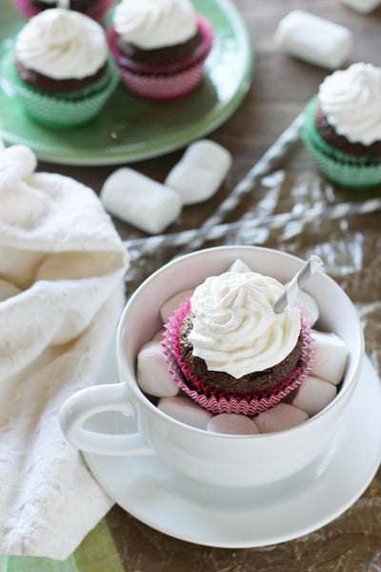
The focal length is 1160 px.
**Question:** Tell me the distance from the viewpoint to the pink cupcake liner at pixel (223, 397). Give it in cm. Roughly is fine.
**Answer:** approx. 47 cm

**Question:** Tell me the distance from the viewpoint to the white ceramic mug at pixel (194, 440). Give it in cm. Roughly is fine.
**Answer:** approx. 44 cm

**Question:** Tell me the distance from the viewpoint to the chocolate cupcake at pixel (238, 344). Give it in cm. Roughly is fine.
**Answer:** approx. 46 cm

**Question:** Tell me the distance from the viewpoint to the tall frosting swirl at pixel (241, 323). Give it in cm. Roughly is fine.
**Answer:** approx. 46 cm

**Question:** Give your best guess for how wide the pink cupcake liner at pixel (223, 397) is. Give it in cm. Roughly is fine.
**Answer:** approx. 5 cm

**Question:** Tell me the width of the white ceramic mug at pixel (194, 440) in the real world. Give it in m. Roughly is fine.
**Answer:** approx. 0.12 m

